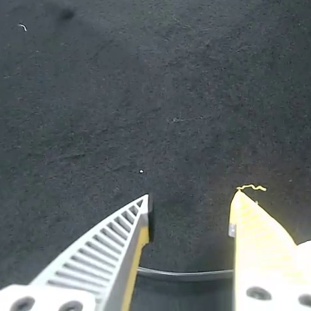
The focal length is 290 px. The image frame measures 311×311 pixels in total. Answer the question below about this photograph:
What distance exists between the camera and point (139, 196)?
199 millimetres

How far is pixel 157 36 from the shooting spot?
26.3 cm

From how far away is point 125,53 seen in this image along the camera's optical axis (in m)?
0.253

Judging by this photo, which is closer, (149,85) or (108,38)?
(149,85)

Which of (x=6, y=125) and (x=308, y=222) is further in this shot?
(x=6, y=125)

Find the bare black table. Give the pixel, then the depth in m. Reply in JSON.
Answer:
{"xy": [160, 98], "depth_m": 0.234}

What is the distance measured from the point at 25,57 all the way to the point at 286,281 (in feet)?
0.827

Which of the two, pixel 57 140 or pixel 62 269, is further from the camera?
pixel 57 140

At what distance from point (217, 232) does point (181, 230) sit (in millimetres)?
23

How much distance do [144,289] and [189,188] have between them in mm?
69

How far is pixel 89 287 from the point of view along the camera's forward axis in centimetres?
7.6

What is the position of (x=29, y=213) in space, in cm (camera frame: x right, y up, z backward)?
(-8.1, -3.7, -19.4)

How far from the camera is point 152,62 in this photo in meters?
0.249

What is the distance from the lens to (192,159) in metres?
0.210

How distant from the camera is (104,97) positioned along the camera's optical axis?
234mm

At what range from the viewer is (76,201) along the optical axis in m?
0.197

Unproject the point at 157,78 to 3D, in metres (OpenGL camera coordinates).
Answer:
(0.002, 0.064, -0.242)

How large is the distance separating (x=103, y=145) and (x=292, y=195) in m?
0.136
